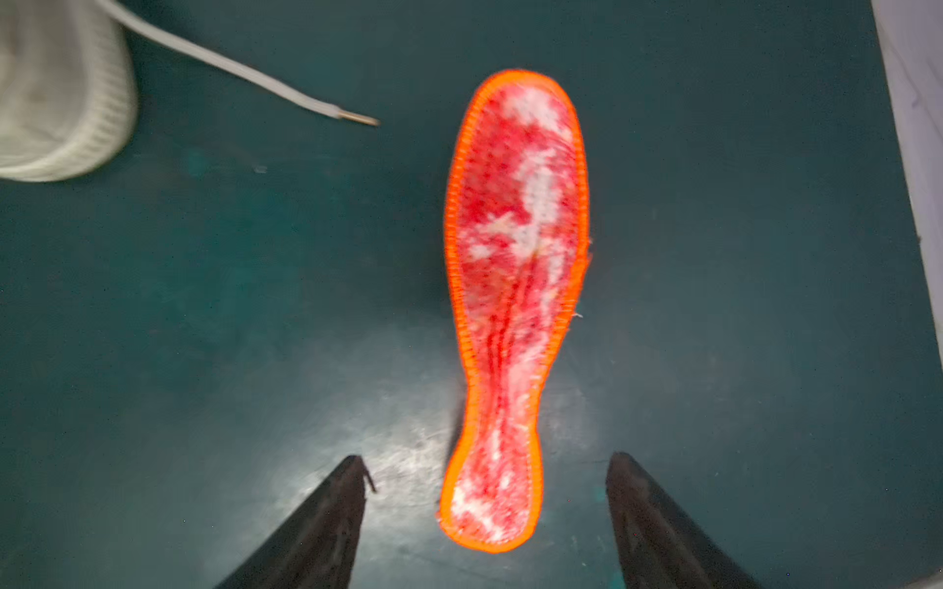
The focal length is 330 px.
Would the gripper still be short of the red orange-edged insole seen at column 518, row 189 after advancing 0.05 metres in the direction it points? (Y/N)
Y
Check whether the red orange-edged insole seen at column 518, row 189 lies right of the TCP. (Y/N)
Y
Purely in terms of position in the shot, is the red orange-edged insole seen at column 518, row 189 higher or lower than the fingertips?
higher
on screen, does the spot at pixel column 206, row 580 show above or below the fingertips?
below
